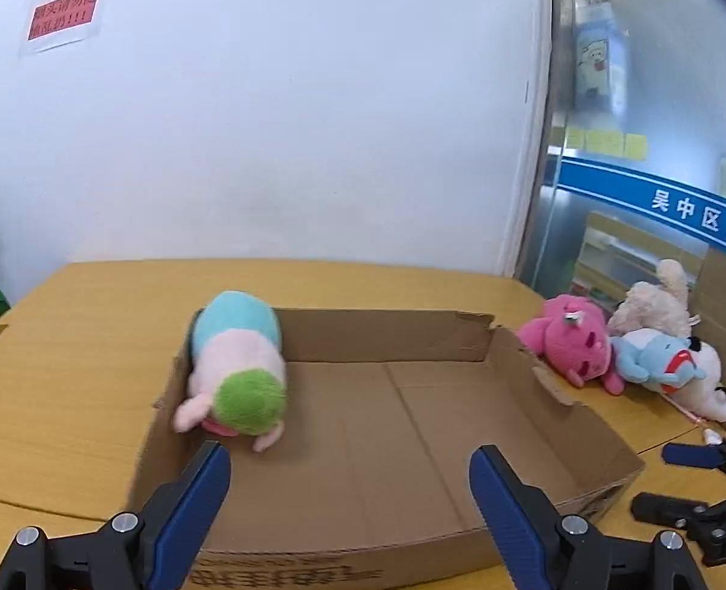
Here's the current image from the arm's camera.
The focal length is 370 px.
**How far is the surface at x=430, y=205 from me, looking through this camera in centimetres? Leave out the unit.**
102.3

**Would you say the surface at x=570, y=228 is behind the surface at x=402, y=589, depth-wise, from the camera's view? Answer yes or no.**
yes

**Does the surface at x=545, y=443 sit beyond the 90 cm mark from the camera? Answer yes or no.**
no

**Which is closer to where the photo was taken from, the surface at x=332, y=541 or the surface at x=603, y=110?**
surface at x=332, y=541

